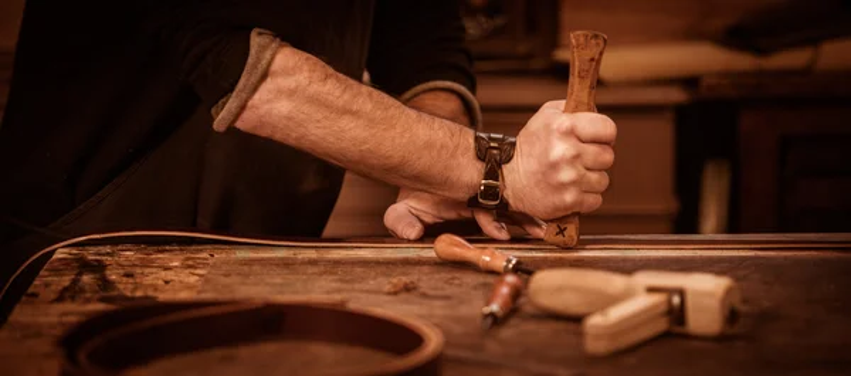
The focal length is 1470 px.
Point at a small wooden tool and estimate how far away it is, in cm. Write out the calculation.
Location: (577, 102)
Endpoints: (563, 247), (589, 31)
Apparent size = √((589 - 563)² + (247 - 31)²) = 218 px
True size ≈ 18.9 cm
Depth = focal length × true size / apparent size = 1470 × 18.9 / 218 = 127.4 cm
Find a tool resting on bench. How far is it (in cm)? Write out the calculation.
Location: (637, 302)
Endpoints: (529, 300), (739, 305)
Apparent size = √((739 - 529)² + (305 - 300)²) = 210 px
True size ≈ 14.4 cm
Depth = focal length × true size / apparent size = 1470 × 14.4 / 210 = 100.8 cm
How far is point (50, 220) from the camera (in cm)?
152.4
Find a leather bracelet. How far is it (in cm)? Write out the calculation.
Location: (492, 169)
Endpoints: (488, 209), (495, 134)
Apparent size = √((495 - 488)² + (209 - 134)²) = 75 px
True size ≈ 7.1 cm
Depth = focal length × true size / apparent size = 1470 × 7.1 / 75 = 139.2 cm
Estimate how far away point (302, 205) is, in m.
1.645
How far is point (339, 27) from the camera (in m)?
1.613
